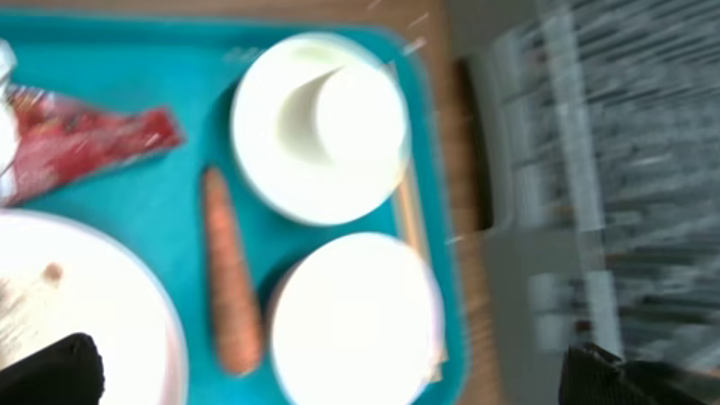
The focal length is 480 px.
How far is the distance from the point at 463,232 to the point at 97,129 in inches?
11.58

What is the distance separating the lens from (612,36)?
0.518 meters

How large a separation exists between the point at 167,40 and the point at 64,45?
59 mm

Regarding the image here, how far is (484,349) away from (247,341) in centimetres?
22.4

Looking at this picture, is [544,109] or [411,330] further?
[544,109]

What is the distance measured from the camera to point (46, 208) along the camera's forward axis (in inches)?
10.22

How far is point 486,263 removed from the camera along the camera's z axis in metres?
0.427

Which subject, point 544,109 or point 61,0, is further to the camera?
point 544,109

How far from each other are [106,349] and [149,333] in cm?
2.4

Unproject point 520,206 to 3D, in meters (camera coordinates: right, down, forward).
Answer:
(0.127, 0.003, 0.393)

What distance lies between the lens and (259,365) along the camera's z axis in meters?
0.317

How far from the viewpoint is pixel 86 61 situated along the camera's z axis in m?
0.276

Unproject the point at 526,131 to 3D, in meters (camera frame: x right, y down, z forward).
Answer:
(0.128, -0.055, 0.380)

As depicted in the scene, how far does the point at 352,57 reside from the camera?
31.6cm

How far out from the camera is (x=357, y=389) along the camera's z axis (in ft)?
1.016

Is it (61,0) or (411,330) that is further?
(411,330)

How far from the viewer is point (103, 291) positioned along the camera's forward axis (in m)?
0.264
